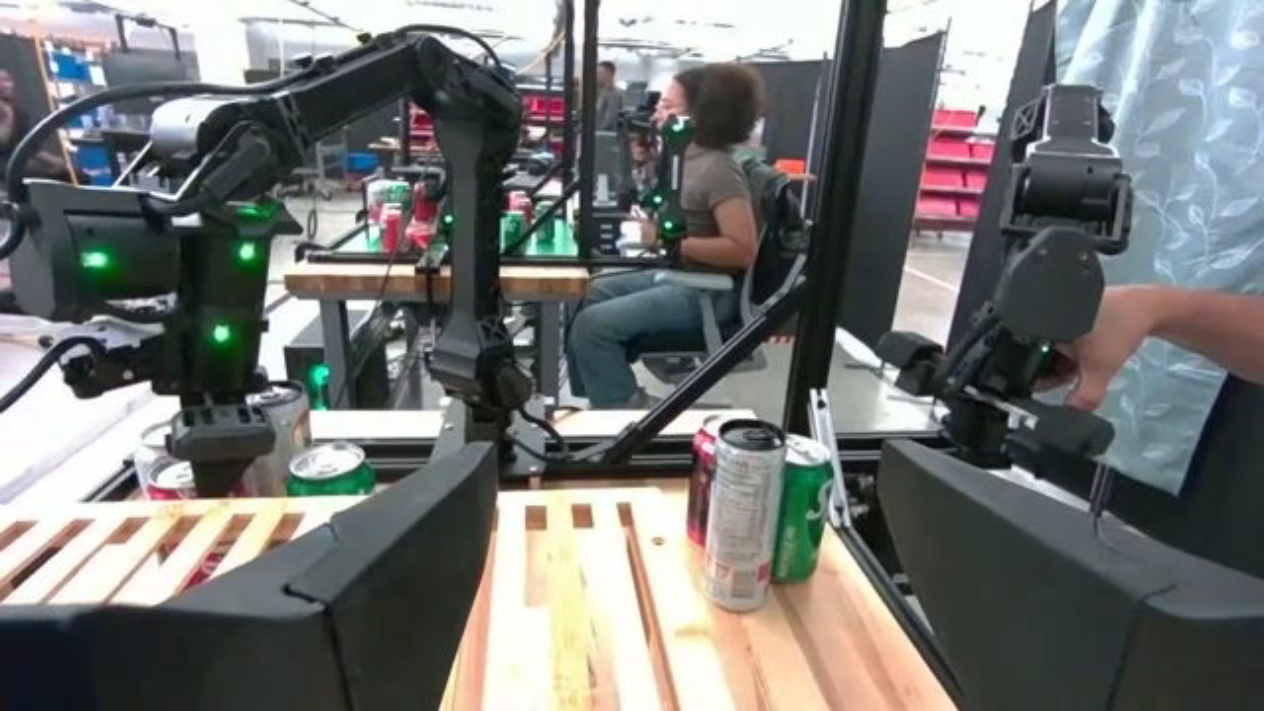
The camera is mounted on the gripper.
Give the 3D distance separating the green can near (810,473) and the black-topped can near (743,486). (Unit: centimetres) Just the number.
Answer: 7.6
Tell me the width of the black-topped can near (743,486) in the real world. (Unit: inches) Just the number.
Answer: 2.2
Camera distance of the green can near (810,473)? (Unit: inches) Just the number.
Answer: 21.6
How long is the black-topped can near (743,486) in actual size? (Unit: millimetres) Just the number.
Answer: 164
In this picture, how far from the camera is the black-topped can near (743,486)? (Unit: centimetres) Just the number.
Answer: 50.8
